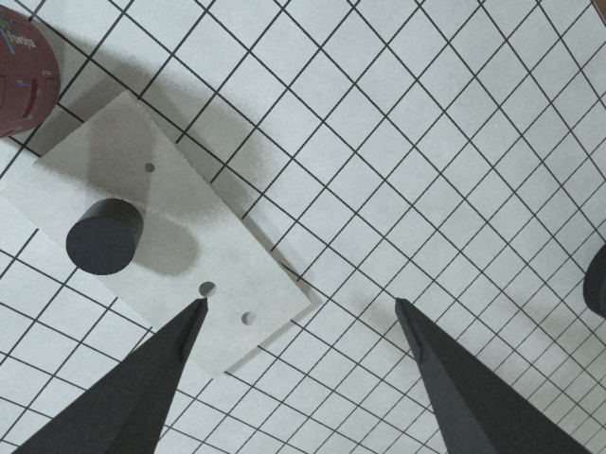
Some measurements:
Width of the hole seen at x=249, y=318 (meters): 0.011
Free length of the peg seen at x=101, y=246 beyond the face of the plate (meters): 0.035
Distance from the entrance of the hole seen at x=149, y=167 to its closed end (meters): 0.004
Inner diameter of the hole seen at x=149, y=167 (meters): 0.006
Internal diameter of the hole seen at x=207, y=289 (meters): 0.012
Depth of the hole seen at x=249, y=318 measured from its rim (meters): 0.004
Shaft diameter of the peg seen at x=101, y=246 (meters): 0.033
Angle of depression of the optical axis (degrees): 67
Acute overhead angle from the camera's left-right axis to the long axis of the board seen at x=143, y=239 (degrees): 54
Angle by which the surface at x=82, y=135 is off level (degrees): 0
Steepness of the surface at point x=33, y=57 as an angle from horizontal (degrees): 90
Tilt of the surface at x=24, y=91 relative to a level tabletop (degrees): 90
